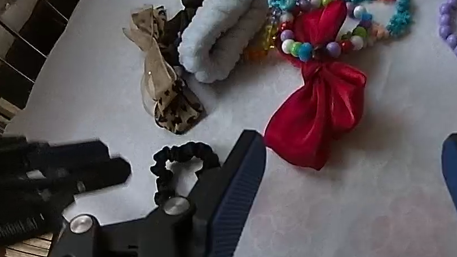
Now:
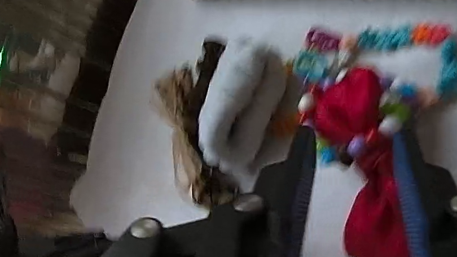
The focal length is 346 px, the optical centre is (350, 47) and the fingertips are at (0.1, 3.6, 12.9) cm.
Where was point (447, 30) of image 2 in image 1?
out of view
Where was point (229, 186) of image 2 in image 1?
[194, 104]
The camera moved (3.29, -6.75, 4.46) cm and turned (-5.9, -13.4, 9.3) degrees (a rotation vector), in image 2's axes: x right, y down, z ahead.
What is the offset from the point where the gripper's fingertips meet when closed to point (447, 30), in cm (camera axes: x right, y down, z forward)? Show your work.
In image 1: out of view, so can't triangulate
Depth by eye ≈ 18.4 cm
Right of the camera = (x − centre x) × depth ÷ focal length = (447 − 350) × 18.4 ÷ 346 = 5.2 cm
Down from the camera = (y − centre y) × depth ÷ focal length = (30 − 47) × 18.4 ÷ 346 = -0.9 cm
From the fingertips = (right, down, depth) − fingertips = (5.2, -0.9, 18.4) − (0.1, 3.6, 12.9) = (5.1, -4.5, 5.5) cm
Would closing now pinch that exact spot? no
